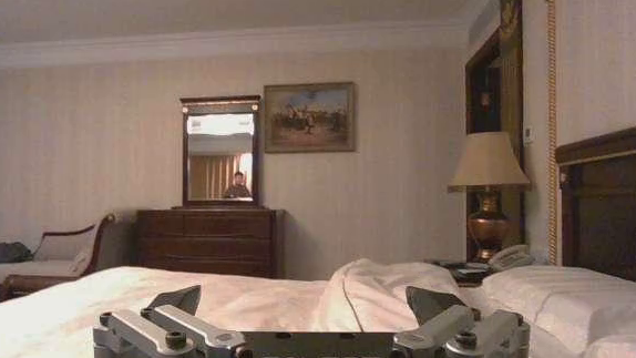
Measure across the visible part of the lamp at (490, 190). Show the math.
Actual size ~ 55.5 cm
Edges: (469, 134), (506, 233)
Size in pixels = sqrt((506 - 469)**2 + (233 - 134)**2) = 106 px
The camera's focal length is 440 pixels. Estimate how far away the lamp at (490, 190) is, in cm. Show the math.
Distance from the camera = focal length * actual size / size in pixels = 440 * 55.5 / 106 = 230.4 cm
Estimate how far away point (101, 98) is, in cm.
388.0
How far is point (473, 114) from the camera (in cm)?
331.0
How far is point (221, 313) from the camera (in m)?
1.167
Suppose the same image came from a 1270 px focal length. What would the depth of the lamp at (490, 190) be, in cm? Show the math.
Distance from the camera = focal length * actual size / size in pixels = 1270 * 55.5 / 106 = 665.0 cm
